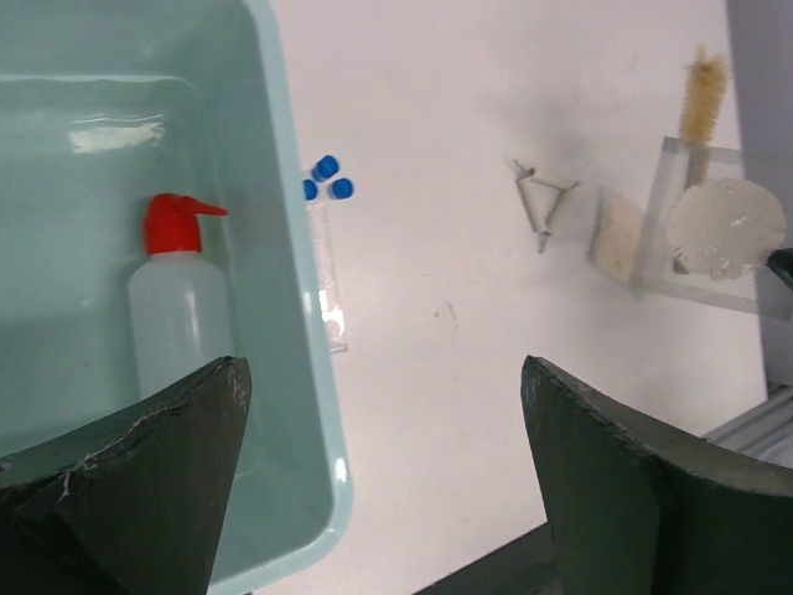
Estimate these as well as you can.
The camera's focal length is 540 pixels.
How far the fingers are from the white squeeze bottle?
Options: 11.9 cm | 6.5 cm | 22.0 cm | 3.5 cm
22.0 cm

